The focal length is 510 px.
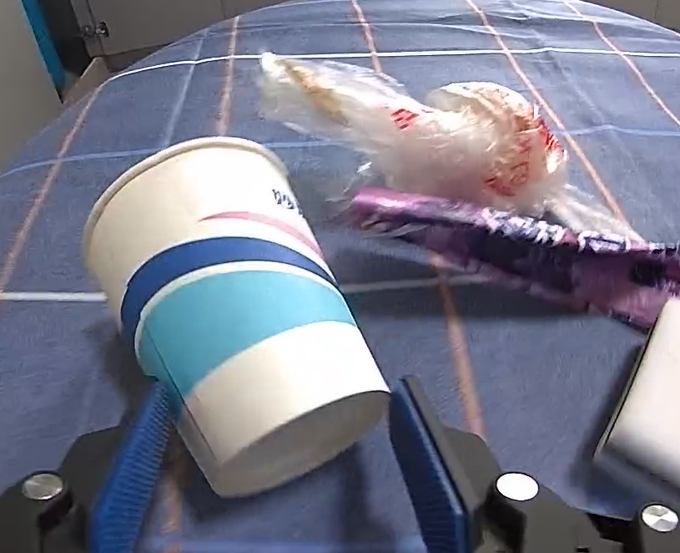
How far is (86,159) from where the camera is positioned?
0.801 ft

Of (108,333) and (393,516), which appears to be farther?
(108,333)

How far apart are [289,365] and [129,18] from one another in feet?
5.951

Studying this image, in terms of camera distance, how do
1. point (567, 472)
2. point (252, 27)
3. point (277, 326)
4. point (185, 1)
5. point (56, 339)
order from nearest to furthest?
point (277, 326) < point (567, 472) < point (56, 339) < point (252, 27) < point (185, 1)

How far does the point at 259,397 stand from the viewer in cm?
11.0

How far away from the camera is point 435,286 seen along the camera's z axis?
191mm

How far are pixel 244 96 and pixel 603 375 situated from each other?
231 millimetres

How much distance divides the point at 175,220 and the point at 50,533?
0.088m

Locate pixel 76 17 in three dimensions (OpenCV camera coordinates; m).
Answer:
(-0.907, -0.917, 1.480)

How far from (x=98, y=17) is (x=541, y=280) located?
1832mm

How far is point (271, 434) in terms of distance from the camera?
0.109m

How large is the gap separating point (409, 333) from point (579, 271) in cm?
6.9

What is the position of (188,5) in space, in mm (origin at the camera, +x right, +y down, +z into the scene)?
(-489, -918, 1517)

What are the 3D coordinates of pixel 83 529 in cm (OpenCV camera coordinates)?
(-4.0, 4.1, 6.8)

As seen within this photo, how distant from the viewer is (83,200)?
223mm

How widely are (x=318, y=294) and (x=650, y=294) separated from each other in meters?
0.130

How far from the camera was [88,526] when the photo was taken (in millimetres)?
68

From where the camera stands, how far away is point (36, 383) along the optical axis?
0.518 feet

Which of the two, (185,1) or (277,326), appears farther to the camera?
(185,1)

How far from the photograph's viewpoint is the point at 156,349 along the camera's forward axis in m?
0.123

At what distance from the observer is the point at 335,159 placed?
24.1cm

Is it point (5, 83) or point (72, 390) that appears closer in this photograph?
point (72, 390)

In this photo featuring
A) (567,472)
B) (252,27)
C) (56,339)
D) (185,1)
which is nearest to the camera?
(567,472)
